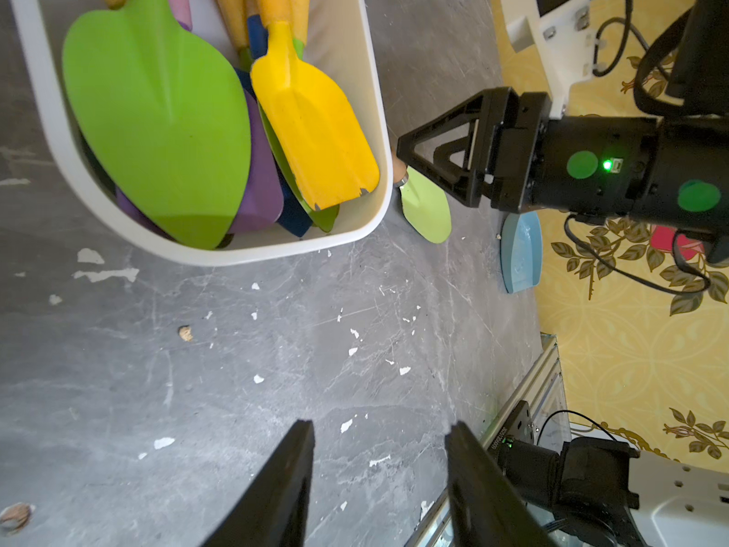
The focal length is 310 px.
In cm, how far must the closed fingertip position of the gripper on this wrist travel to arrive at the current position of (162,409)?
13.0

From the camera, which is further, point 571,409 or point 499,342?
point 571,409

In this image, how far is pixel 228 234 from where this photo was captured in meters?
0.16

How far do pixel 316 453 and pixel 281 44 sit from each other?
0.25 metres

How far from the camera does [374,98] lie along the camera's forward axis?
7.99 inches

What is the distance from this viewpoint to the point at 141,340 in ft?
0.53

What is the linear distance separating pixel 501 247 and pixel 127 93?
1.536ft

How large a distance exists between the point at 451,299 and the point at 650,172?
228 millimetres

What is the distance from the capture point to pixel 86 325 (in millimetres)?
146

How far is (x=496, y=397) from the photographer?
1.414 ft

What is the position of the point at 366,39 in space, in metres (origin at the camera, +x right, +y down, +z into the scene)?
(0.001, -0.147, 0.201)

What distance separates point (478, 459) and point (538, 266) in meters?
0.56

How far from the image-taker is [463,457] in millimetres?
79

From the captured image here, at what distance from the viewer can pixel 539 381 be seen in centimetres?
54.3

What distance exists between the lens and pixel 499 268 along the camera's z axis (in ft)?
1.53

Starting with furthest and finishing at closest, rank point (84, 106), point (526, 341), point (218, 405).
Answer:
1. point (526, 341)
2. point (218, 405)
3. point (84, 106)

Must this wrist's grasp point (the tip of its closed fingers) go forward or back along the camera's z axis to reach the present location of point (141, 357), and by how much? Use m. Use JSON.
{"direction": "forward", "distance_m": 0.063}

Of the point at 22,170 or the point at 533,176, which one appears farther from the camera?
the point at 533,176

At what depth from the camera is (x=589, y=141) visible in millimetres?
174

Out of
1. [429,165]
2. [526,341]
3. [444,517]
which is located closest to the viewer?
[429,165]

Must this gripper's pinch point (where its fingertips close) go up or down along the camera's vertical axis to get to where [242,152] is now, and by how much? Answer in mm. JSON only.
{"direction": "up", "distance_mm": 109}

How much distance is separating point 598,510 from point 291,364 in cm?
33.0

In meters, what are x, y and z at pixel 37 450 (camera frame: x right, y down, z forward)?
(-0.138, 0.070, 0.134)

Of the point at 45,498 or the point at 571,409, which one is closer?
the point at 45,498

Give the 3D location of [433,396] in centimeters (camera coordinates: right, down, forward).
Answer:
(7.5, 12.3, 32.9)

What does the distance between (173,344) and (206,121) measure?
0.11 meters

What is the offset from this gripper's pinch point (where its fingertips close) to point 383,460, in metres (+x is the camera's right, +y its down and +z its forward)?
(0.014, 0.106, 0.175)
